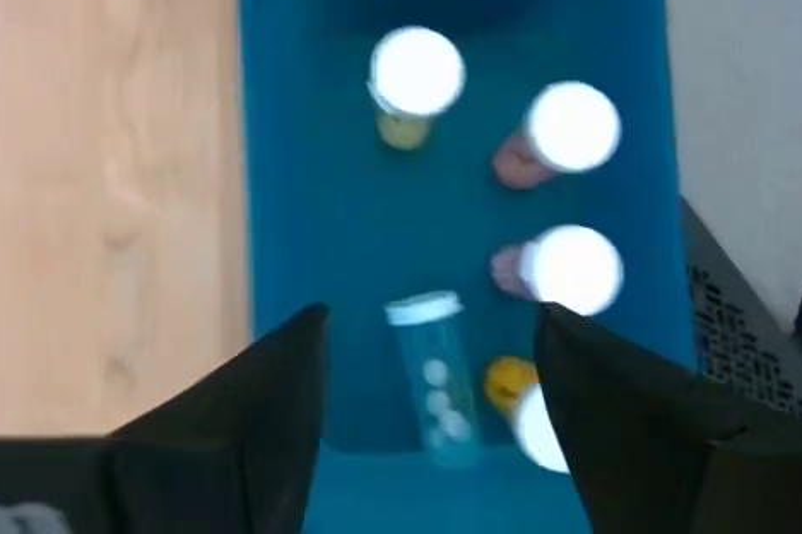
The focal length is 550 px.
Toward which side of the image, left or right, must the white cap at column 573, row 122 move to be horizontally centred?
Left

Assess: is the white cap at column 573, row 122 too wide for a finger spread of 0.042 m?
No

To get to the bottle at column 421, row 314, does the white cap at column 573, row 122 need to travel up or down in the frame?
Down

Which way across the photo must the white cap at column 573, row 122 be dragged so that it reaches the teal bin at column 380, row 223? Answer right or left.
Left

